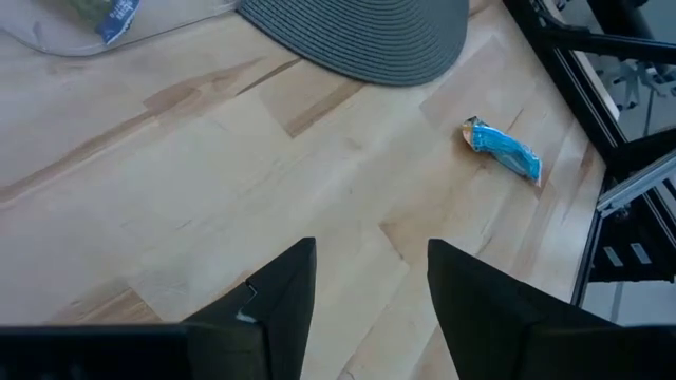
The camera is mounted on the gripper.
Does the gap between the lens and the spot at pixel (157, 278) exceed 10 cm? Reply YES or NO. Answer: YES.
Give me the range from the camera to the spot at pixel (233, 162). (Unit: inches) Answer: Roughly 8.2 in.
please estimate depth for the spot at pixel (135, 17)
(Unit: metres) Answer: Roughly 0.199 m.
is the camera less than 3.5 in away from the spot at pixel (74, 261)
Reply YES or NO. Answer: NO.
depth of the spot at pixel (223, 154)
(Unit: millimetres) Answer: Roughly 206 mm.
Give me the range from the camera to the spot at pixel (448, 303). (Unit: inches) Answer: Roughly 3.5 in.
